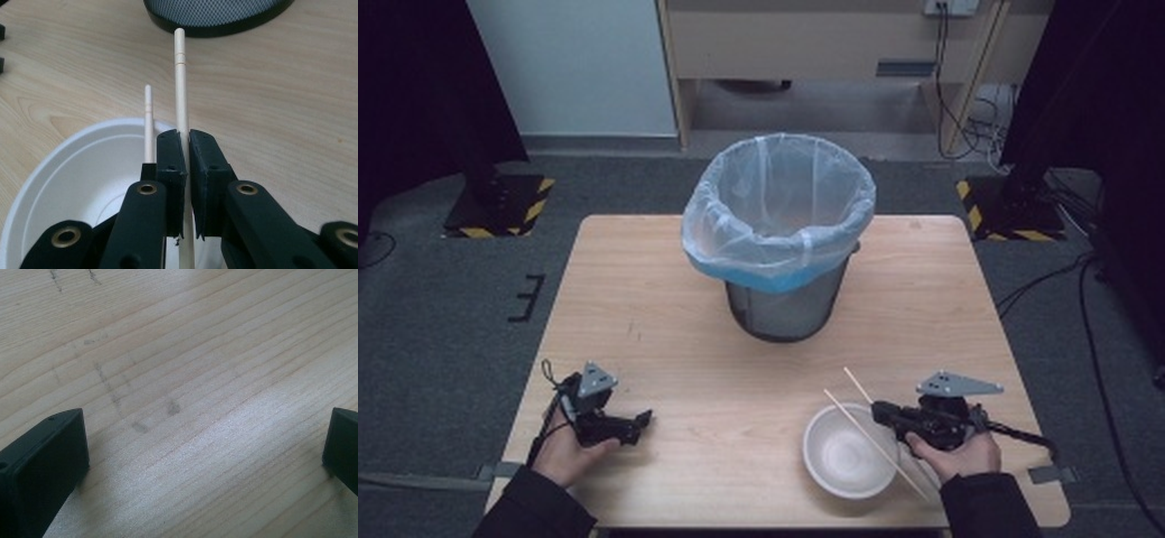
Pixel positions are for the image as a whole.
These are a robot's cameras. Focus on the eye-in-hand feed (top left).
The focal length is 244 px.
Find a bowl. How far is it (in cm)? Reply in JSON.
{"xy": [72, 185], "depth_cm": 17.0}
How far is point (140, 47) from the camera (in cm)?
28.3
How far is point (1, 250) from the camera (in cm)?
13.7
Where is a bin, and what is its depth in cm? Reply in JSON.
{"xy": [217, 13], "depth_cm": 23.8}
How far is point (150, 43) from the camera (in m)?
0.282
